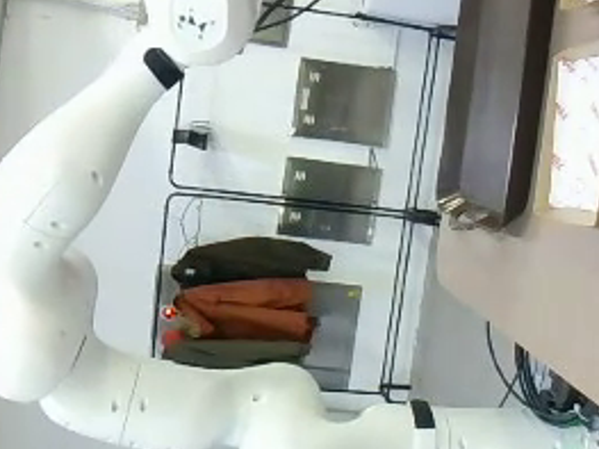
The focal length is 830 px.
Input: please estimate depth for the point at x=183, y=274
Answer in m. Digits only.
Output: 4.005
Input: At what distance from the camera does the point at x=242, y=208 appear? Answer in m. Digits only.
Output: 4.398
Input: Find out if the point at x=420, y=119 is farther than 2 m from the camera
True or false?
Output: True
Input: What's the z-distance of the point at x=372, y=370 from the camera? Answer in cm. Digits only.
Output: 442.4
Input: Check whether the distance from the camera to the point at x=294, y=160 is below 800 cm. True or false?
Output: True
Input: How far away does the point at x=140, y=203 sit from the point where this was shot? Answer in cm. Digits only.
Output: 436.9
